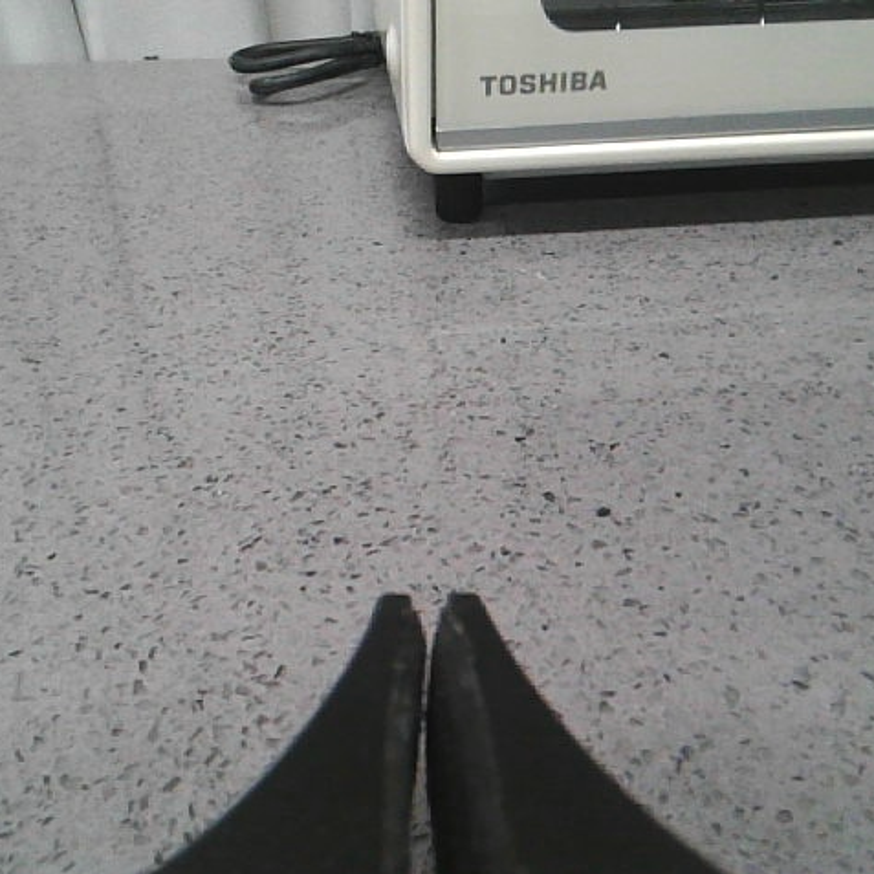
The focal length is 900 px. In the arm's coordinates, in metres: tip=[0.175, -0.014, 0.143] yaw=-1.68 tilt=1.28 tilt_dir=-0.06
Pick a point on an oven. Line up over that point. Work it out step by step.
Oven: at (721, 83)
Going straight down, the gripper lands at: (454, 826)
Offset right in the picture ≈ 0.090 m
Offset up in the picture ≈ 0.212 m
Picture right, in the arm's axes = (cos(yaw), sin(yaw)) = (cos(-1.68), sin(-1.68)) = (-0.109, -0.994)
Picture up, in the arm's axes = (-sin(yaw), cos(yaw)) = (0.994, -0.109)
Move = offset right · picture right + offset up · picture up = 0.090 · (-0.109, -0.994) + 0.212 · (0.994, -0.109) = (0.201, -0.113) m
Target = tip + move = (0.175, -0.014) + (0.201, -0.113) = (0.376, -0.127) m
Distance to move = √(0.201² + (-0.113)²) = 0.231 m
Lined up to begin with (within 0.02 m)? 0.231 ≥ 0.02, so no
